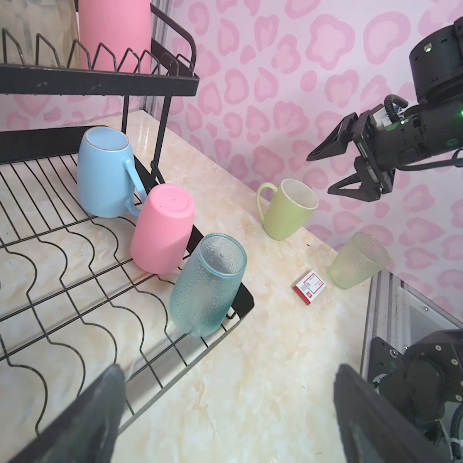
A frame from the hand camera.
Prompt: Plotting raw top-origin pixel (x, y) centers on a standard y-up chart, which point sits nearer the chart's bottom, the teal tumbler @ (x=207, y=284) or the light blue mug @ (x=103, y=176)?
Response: the light blue mug

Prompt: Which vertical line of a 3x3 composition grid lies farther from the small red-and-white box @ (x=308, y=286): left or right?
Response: left

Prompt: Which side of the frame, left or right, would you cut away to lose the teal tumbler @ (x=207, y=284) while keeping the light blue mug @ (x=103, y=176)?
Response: right

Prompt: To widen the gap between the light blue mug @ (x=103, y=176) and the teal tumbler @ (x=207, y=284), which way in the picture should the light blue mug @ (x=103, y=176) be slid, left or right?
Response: left

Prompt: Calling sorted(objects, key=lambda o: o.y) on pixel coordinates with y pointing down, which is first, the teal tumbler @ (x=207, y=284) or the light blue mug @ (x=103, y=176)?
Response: the light blue mug

